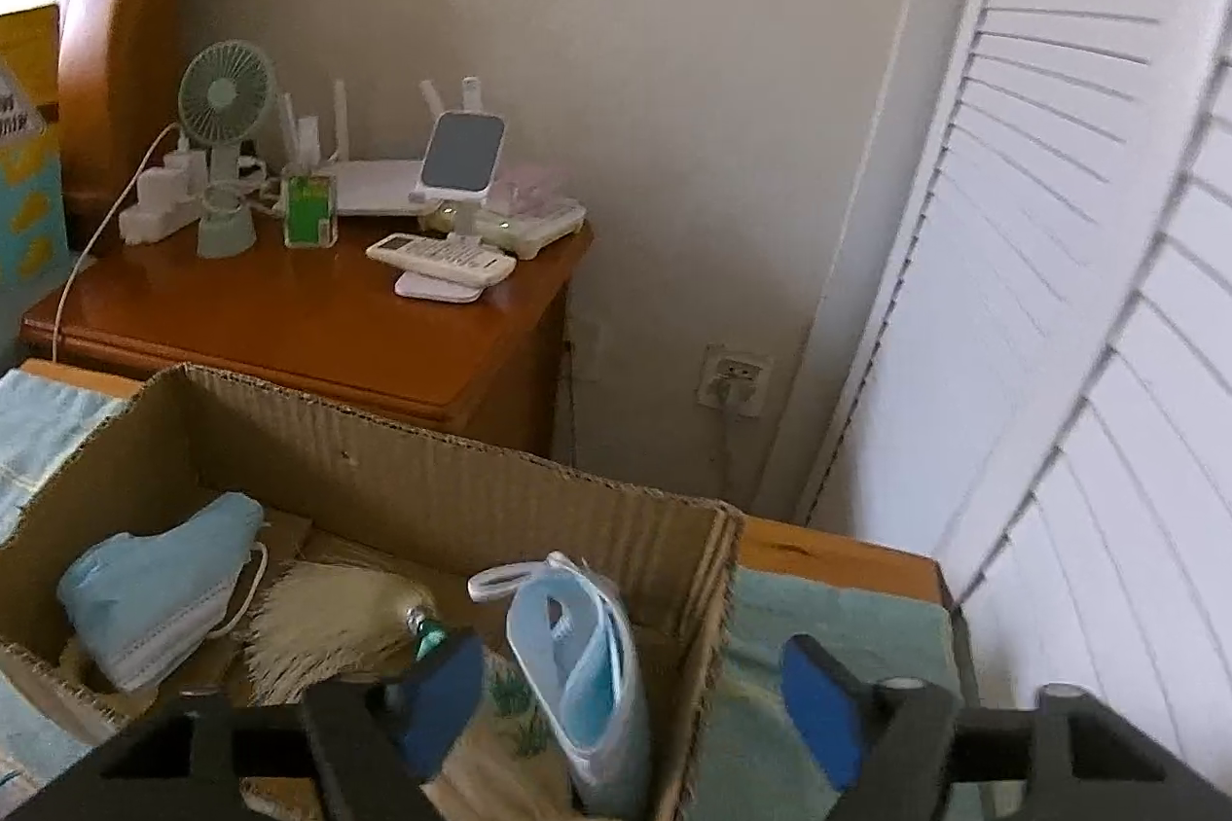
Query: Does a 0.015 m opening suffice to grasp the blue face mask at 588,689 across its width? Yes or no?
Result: No.
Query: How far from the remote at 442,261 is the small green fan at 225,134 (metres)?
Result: About 0.269 m.
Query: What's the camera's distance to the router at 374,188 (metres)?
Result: About 0.676 m.
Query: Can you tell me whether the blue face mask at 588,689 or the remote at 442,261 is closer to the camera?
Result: The blue face mask.
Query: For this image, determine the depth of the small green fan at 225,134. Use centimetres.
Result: About 54.9 cm.
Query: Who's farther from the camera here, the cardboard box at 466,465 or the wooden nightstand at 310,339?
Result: The wooden nightstand.
